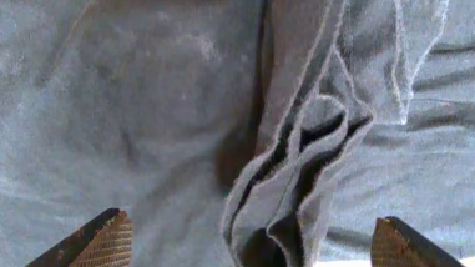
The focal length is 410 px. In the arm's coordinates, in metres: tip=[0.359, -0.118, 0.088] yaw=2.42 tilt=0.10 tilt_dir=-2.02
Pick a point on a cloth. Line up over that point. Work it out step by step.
Cloth: at (273, 64)
Going straight down, the gripper lands at: (256, 119)
Offset right in the image ~ 0.006 m
Offset up in the image ~ 0.022 m
Image right, in the arm's axes = (cos(yaw), sin(yaw)) = (cos(2.42), sin(2.42)) = (-0.751, 0.661)
Image up, in the arm's axes = (-sin(yaw), cos(yaw)) = (-0.661, -0.751)
Move = offset right * image right + offset up * image up = 0.006 * (-0.751, 0.661) + 0.022 * (-0.661, -0.751) = (-0.019, -0.013) m
New position = tip + move = (0.359, -0.118) + (-0.019, -0.013) = (0.340, -0.131) m
Distance to move = sqrt((-0.019)**2 + (-0.013)**2) = 0.023 m
Lined up before moving (within 0.02 m)? 0.023 >= 0.02, so no
